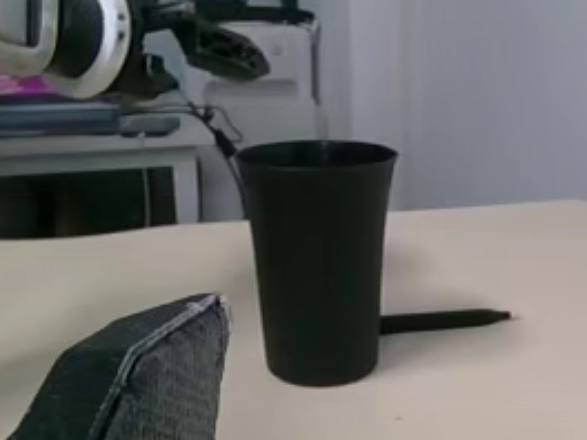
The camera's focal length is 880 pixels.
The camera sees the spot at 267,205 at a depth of 16 inches.
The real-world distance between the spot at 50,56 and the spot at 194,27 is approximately 4 inches.
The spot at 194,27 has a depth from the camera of 21 inches.
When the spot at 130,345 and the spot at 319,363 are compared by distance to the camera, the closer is the spot at 130,345.
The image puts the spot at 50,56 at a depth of 18 inches.
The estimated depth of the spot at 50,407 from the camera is 3 inches.
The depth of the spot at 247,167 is 16 inches.
